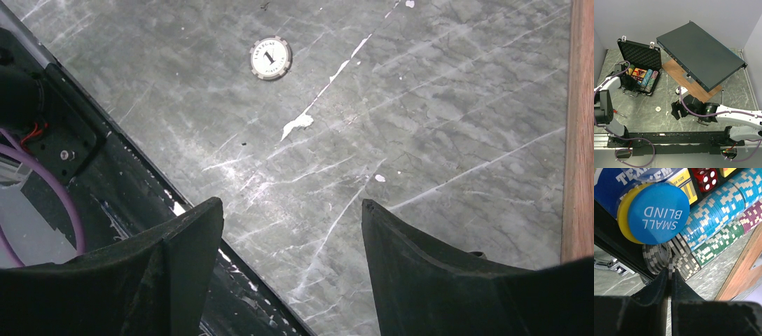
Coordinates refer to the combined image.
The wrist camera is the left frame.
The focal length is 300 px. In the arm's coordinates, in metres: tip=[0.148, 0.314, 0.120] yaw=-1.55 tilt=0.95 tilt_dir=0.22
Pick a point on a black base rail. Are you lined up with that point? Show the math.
Black base rail: at (140, 182)
Going straight down, the gripper lands at: (331, 195)
Gap right in the picture ≈ -0.190 m
Gap up in the picture ≈ 0.010 m
Picture right, in the arm's axes = (cos(yaw), sin(yaw)) = (cos(-1.55), sin(-1.55)) = (0.021, -1.000)
Picture up, in the arm's axes = (-sin(yaw), cos(yaw)) = (1.000, 0.021)
Move = gap right * picture right + gap up * picture up = -0.190 * (0.021, -1.000) + 0.010 * (1.000, 0.021) = (0.006, 0.190) m
Goal = tip + move = (0.148, 0.314) + (0.006, 0.190) = (0.154, 0.504) m
Distance to move = sqrt(0.006^2 + 0.190^2) = 0.190 m
Lined up (within 0.02 m)? 0.190 >= 0.02, so no
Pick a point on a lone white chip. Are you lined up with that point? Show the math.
Lone white chip: at (271, 57)
Going straight down, the gripper lands at: (331, 195)
Gap right in the picture ≈ -0.052 m
Gap up in the picture ≈ 0.120 m
Picture right, in the arm's axes = (cos(yaw), sin(yaw)) = (cos(-1.55), sin(-1.55)) = (0.021, -1.000)
Picture up, in the arm's axes = (-sin(yaw), cos(yaw)) = (1.000, 0.021)
Move = gap right * picture right + gap up * picture up = -0.052 * (0.021, -1.000) + 0.120 * (1.000, 0.021) = (0.119, 0.055) m
Goal = tip + move = (0.148, 0.314) + (0.119, 0.055) = (0.267, 0.369) m
Distance to move = sqrt(0.119^2 + 0.055^2) = 0.131 m
Lined up (within 0.02 m)? 0.131 >= 0.02, so no
